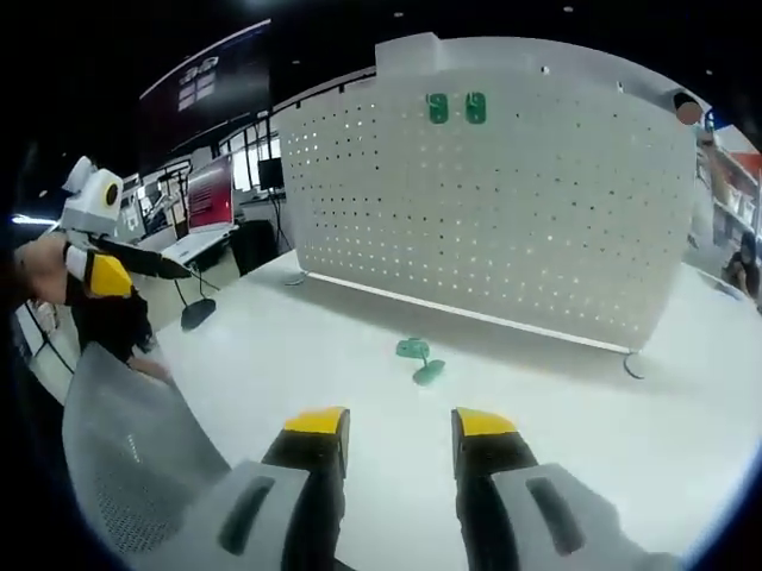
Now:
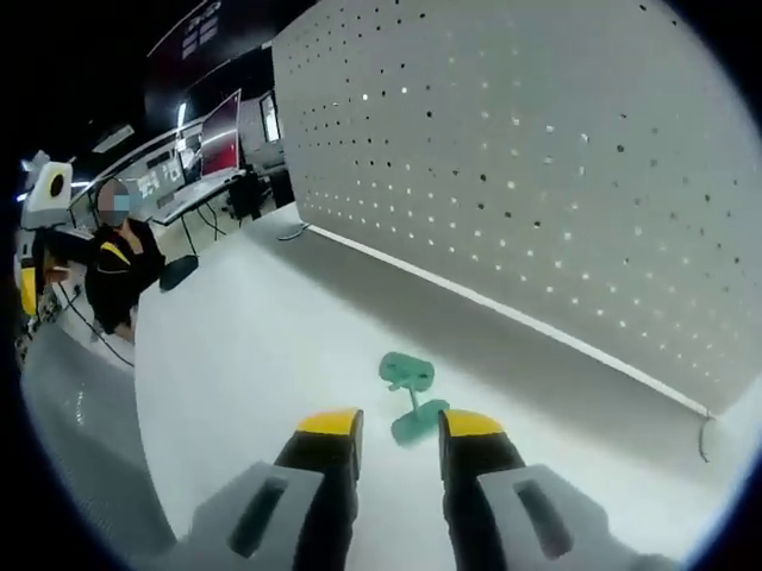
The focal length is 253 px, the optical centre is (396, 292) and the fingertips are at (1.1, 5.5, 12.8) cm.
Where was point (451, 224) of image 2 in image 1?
[430, 264]
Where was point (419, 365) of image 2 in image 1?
[423, 344]
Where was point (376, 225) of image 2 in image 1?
[372, 270]
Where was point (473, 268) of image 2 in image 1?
[449, 292]
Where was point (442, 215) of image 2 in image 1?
[423, 260]
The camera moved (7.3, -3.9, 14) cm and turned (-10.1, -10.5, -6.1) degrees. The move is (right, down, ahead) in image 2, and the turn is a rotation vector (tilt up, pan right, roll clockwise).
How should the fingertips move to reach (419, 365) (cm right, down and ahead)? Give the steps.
Match in image 1: (423, 344)
Lens distortion: small
Corrected for the turn = (423, 344) rotated by (10.1, 10.5, 6.1) degrees = (467, 305)
Shift in y = 305 - 365 = -60 px
Pixels from centre = 305 - 292 = 13 px
Depth = (focal length * move down - pixels from centre * move ahead) / shift = (253 * (-3.9) - 13 * 14) / (-60) = (-986.7 - 182) / (-60) = -1168.7 / (-60) = 19.5 cm
Right of the camera ≈ 1.8 cm
Down from the camera ≈ 5.8 cm
From the fingertips = (right, down, depth) - fingertips = (1.8, 5.8, 19.5) - (1.1, 5.5, 12.8) = (0.7, 0.3, 6.7) cm
Between the fingers? no
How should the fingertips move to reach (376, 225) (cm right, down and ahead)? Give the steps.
Match in image 1: (372, 270)
Lens distortion: small
Corrected for the turn = (372, 270) rotated by (10.1, 10.5, 6.1) degrees = (424, 224)
Shift in x = 424 - 376 = 48 px
Pixels from centre = 424 - 396 = 28 px
Depth = (focal length * move right - pixels from centre * move ahead) / shift = (253 * 7.3 - 28 * 14) / 48 = (1846.9 - 392) / 48 = 1454.9 / 48 = 30.3 cm
Right of the camera ≈ -2.5 cm
Down from the camera ≈ -8.3 cm
From the fingertips = (right, down, depth) - fingertips = (-2.5, -8.3, 30.3) - (1.1, 5.5, 12.8) = (-3.6, -13.8, 17.5) cm
Between the fingers? no
